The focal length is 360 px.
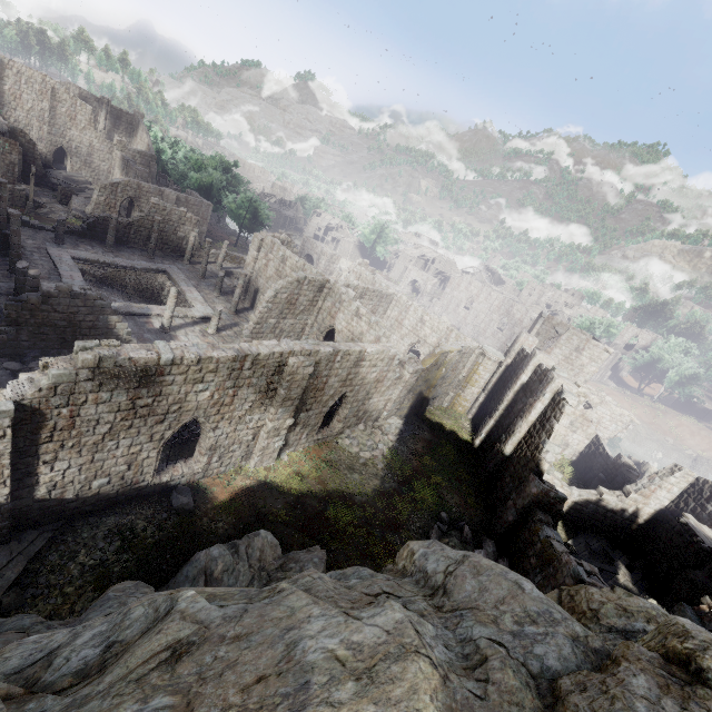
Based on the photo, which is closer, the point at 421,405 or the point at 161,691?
the point at 161,691

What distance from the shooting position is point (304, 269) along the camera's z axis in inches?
1168

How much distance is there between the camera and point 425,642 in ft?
14.0

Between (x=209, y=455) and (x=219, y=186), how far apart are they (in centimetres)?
5481

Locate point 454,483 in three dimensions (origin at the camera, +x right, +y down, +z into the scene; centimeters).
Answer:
(608, 787, 2200)

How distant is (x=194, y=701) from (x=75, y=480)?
1078cm

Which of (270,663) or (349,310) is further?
(349,310)

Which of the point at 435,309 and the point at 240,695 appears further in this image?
the point at 435,309

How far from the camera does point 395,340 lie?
35.4 metres

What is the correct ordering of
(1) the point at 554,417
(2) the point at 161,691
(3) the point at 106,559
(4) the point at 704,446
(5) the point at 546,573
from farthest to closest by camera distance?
(4) the point at 704,446
(1) the point at 554,417
(5) the point at 546,573
(3) the point at 106,559
(2) the point at 161,691

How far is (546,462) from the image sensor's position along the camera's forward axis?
18531 mm

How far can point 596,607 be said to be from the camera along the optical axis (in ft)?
23.7

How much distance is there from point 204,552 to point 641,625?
11.3 meters

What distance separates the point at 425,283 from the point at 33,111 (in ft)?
223

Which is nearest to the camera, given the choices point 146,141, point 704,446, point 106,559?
point 106,559

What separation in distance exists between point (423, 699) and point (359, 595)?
6.15ft

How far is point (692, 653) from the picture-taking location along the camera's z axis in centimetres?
388

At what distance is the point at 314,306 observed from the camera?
2817cm

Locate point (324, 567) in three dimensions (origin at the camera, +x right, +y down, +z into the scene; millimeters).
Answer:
(-1067, 7134, 11984)

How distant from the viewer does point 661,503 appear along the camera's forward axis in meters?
21.2

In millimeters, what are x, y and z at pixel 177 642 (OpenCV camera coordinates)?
(-1996, 3203, 3980)

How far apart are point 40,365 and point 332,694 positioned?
404 inches

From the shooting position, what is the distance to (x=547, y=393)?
20375 mm
